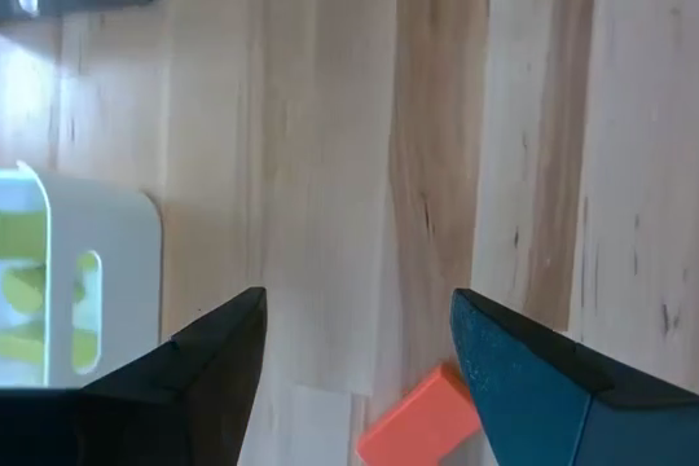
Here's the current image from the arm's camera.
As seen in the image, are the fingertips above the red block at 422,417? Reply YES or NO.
YES.

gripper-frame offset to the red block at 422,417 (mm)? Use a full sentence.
Move the gripper 35 mm right, 93 mm down and 61 mm forward.

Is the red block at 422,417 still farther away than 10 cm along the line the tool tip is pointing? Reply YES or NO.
NO

